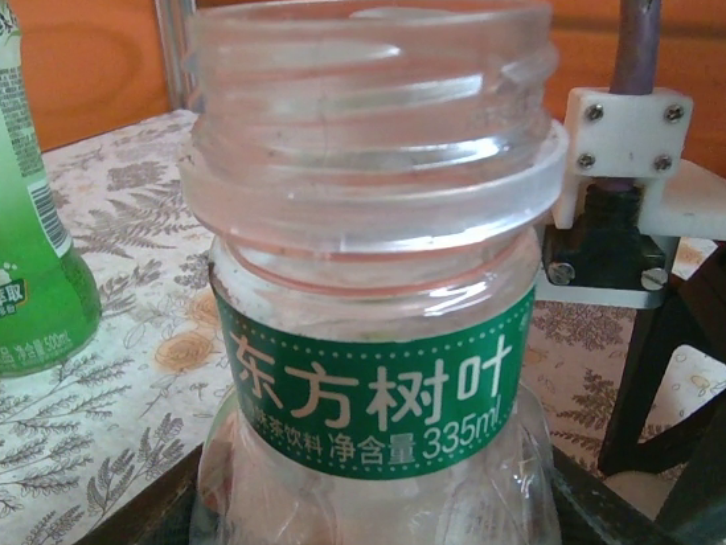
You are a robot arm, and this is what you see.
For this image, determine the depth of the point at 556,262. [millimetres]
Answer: approximately 119 mm
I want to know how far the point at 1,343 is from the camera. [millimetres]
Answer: approximately 220 mm
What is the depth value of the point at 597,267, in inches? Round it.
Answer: approximately 5 in
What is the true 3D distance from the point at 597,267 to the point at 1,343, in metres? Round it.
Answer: approximately 0.23 m
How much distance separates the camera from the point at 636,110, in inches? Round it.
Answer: approximately 4 in
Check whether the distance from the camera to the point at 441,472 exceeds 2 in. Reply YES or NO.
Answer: YES
